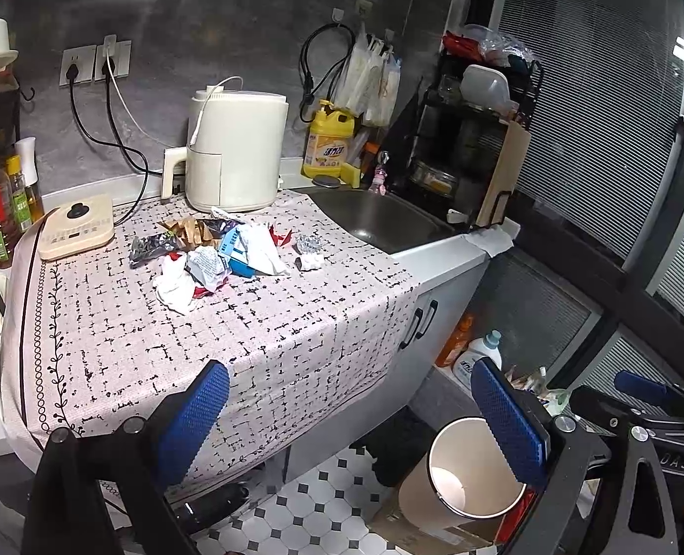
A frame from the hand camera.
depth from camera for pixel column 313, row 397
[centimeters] It's about 48.8 cm away.
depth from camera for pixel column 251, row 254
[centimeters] It's about 45.9 cm away.
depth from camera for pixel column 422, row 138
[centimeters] It's about 94.1 cm away.
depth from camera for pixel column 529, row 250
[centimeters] It's about 84.1 cm away.
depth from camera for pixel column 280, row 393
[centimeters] It's about 41.8 cm away.
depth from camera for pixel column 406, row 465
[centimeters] It's about 106.5 cm away.
